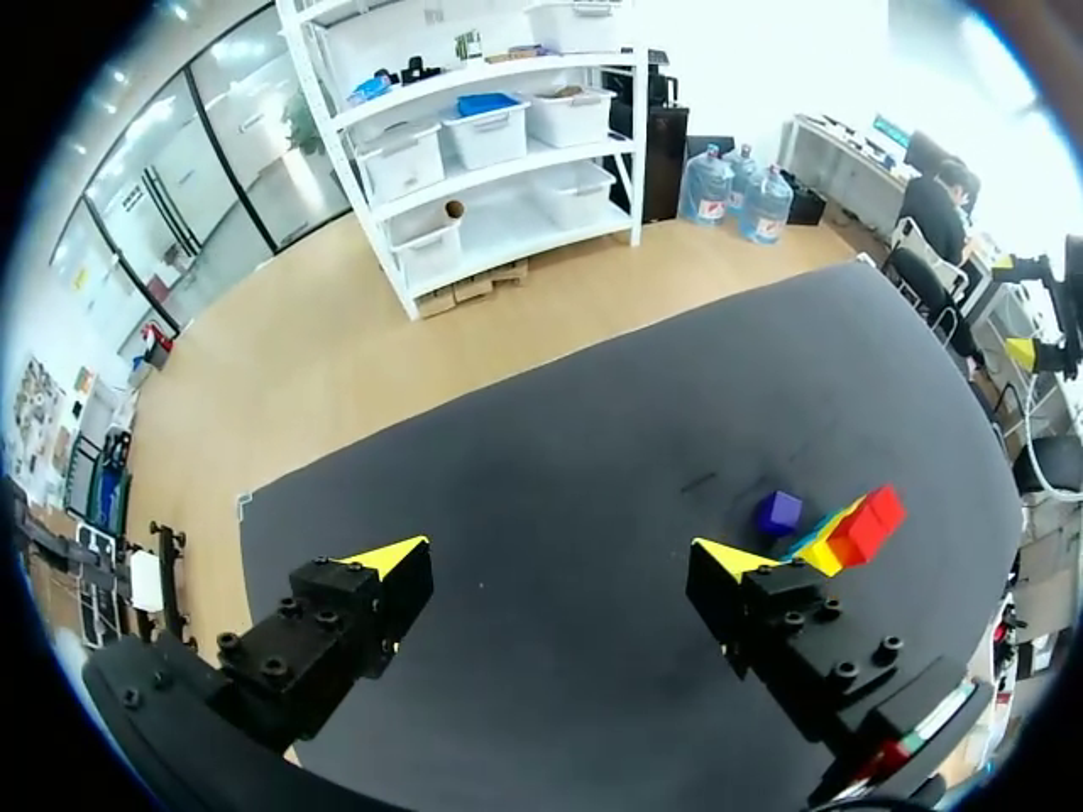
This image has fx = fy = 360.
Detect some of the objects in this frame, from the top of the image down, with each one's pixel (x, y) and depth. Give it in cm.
- white plastic bin: [582, 117]; 96.5 cm
- white plastic bin: [479, 141]; 92.3 cm
- white plastic bin: [405, 159]; 86.9 cm
- large water bottle: [742, 163]; 135.0 cm
- large water bottle: [706, 180]; 136.9 cm
- white plastic bin: [576, 195]; 125.3 cm
- large water bottle: [769, 200]; 130.2 cm
- white plastic bin: [427, 246]; 119.2 cm
- cardboard box: [515, 273]; 145.2 cm
- cardboard box: [478, 285]; 143.1 cm
- cardboard box: [439, 301]; 141.8 cm
- purple cube: [780, 511]; 26.0 cm
- yellow block: [819, 555]; 18.6 cm
- yellow block: [735, 562]; 8.5 cm

